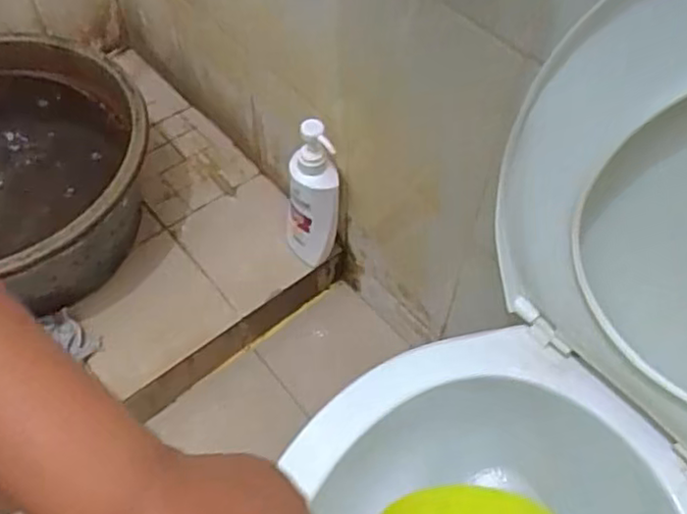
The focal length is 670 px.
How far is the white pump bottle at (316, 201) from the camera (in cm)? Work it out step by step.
Edges: (314, 118), (312, 266)
Real size: about 20.1 cm
Size in the image = sqrt((314 - 312)^2 + (266 - 118)^2) = 148 px
Distance from the camera = focal length * real size / size in the image = 670 * 20.1 / 148 = 91.0 cm
